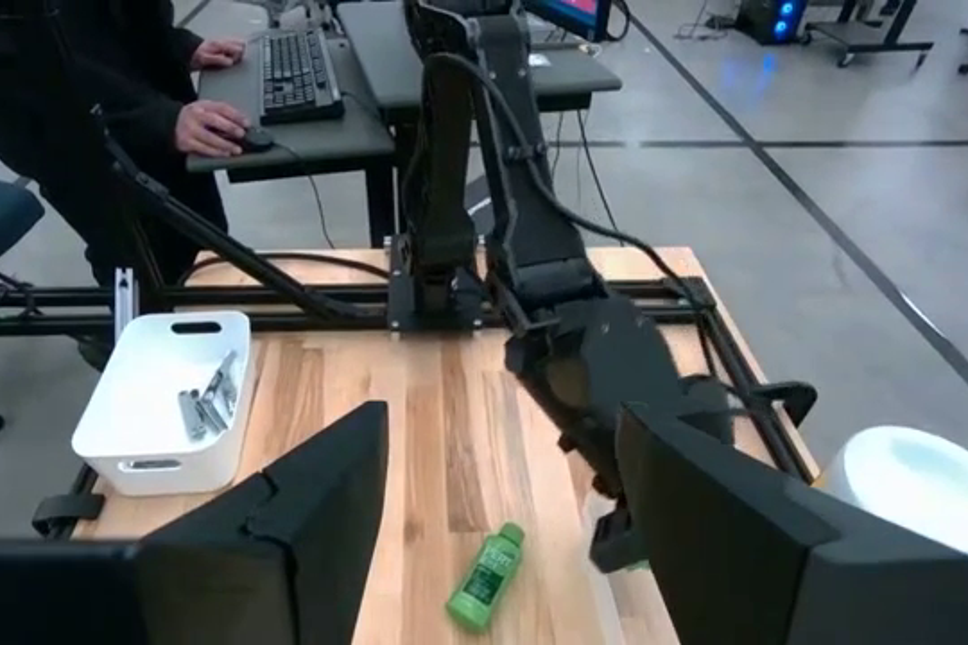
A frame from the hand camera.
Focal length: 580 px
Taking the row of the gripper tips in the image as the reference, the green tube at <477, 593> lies below it.
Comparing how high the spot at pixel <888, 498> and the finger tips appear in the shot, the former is lower.
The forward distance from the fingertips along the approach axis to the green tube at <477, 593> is 291 mm.
